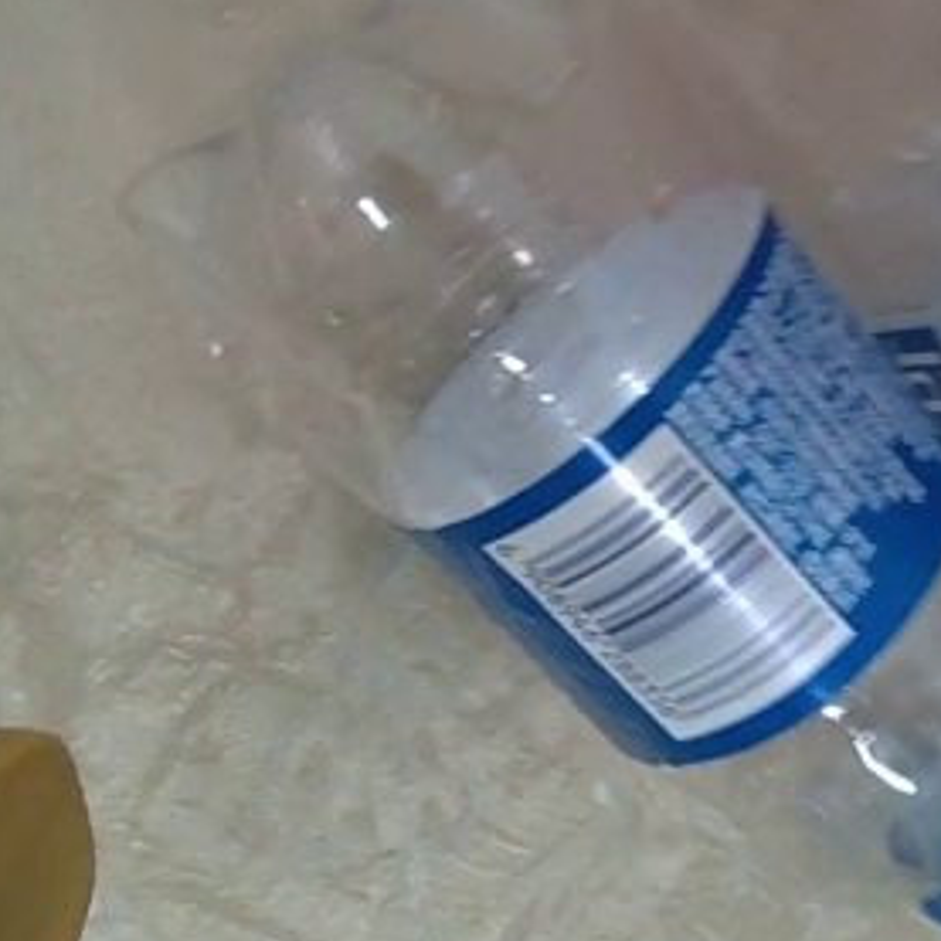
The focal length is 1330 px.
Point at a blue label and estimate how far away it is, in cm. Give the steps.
Location: (704, 575)
Edge pixels: (558, 678), (893, 375)
Apparent span = √((893 − 558)² + (678 − 375)²) = 452 px
Actual span ≈ 5.0 cm
Depth = focal length × actual span / apparent span = 1330 × 5.0 / 452 = 14.7 cm
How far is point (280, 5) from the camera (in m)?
0.179
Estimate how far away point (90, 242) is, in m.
0.166
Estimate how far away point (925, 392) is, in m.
0.191
